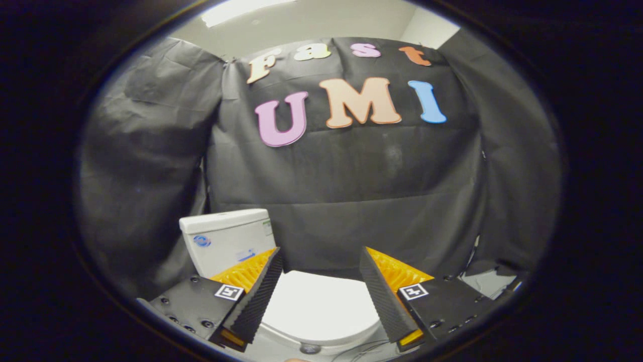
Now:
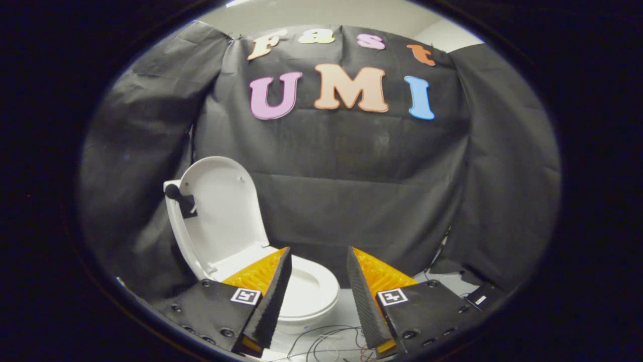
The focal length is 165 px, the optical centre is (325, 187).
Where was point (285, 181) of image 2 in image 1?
[309, 208]
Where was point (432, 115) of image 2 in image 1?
[444, 118]
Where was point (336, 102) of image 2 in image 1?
[349, 119]
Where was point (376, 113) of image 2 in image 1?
[390, 125]
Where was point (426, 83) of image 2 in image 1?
[429, 86]
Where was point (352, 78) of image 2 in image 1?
[359, 91]
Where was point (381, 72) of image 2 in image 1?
[385, 81]
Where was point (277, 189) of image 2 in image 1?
[302, 217]
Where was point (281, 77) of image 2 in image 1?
[286, 99]
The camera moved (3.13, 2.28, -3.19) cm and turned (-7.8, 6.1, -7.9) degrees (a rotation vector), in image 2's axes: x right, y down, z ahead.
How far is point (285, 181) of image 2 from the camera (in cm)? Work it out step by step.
In image 1: (309, 208)
Lens distortion: small
Without the rotation = (309, 208) rotated by (7.8, -6.1, 7.9) degrees = (290, 182)
Parallax in x = 290 - 285 = 5 px, too small to triangulate
Estimated depth ~ 73.0 cm
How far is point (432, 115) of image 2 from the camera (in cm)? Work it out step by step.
In image 1: (444, 118)
Lens distortion: too large to triangulate
Estimated depth ~ 61.6 cm
